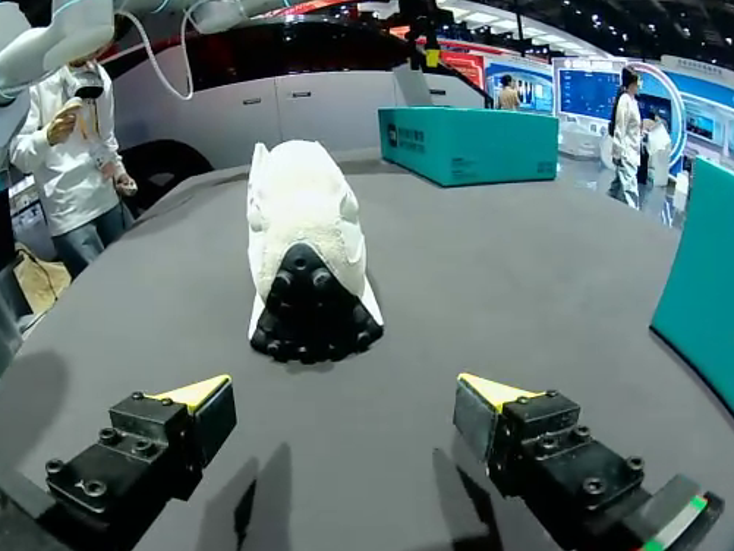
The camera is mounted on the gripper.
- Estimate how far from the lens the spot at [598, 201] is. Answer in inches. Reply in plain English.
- Estimated at 17.9 inches.
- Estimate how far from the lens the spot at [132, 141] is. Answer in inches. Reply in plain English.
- Estimated at 76.6 inches.
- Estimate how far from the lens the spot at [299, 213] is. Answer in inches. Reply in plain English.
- Estimated at 6.0 inches.
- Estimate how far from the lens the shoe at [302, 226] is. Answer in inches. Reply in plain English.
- Estimated at 6.0 inches.
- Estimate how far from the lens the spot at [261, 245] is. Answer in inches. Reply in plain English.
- Estimated at 6.5 inches.
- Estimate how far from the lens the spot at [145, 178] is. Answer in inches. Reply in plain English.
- Estimated at 84.7 inches.
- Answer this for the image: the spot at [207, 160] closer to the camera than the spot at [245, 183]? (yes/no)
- no
